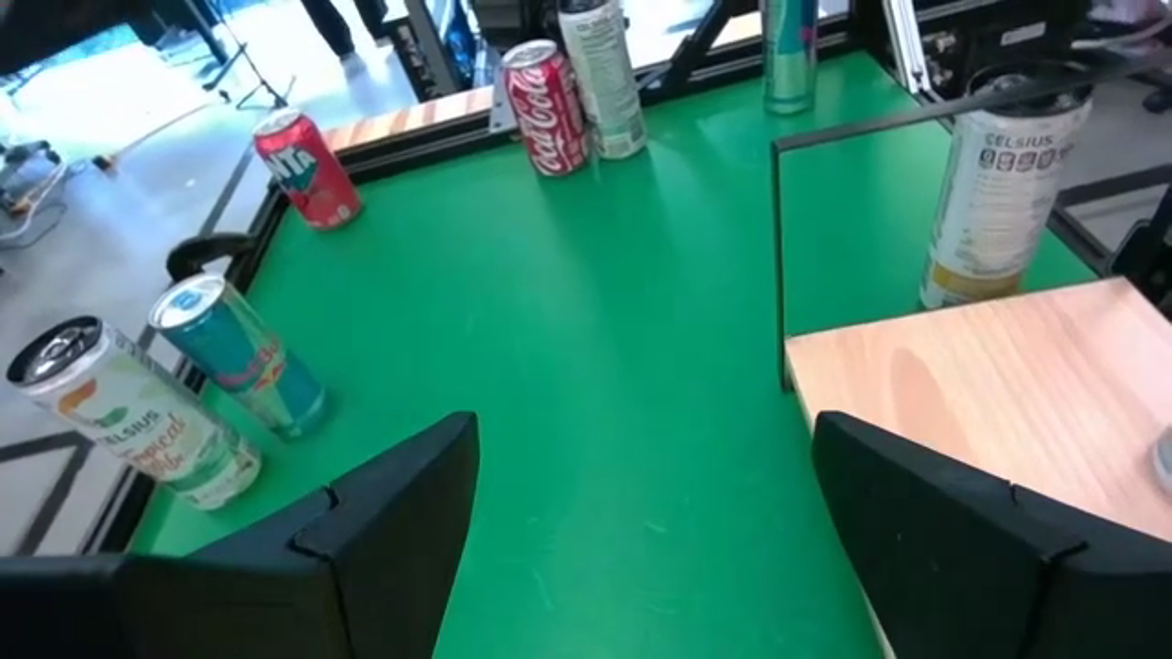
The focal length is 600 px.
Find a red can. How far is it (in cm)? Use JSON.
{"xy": [295, 152], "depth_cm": 61.3}
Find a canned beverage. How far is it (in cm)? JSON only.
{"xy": [83, 372], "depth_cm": 33.7}
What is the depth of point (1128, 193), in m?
1.519
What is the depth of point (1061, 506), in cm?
6.9
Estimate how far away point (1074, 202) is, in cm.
153.9
